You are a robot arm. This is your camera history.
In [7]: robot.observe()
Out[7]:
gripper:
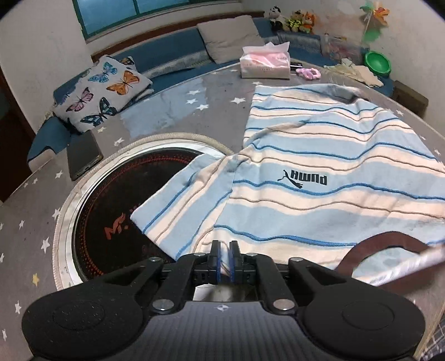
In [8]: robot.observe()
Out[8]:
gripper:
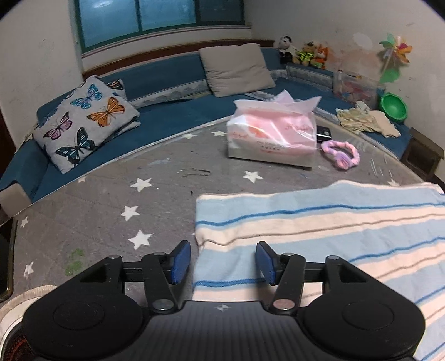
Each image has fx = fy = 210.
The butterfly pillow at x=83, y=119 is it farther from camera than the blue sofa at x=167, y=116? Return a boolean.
false
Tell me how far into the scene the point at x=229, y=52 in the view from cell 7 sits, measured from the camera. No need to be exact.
155 cm
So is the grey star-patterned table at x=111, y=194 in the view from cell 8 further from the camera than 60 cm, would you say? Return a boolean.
false
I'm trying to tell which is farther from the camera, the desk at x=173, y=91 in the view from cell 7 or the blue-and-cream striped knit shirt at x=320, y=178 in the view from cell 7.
the desk
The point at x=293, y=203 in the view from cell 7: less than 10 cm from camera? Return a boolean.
false
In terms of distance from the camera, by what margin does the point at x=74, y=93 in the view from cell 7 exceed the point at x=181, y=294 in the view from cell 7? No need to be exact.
97 cm
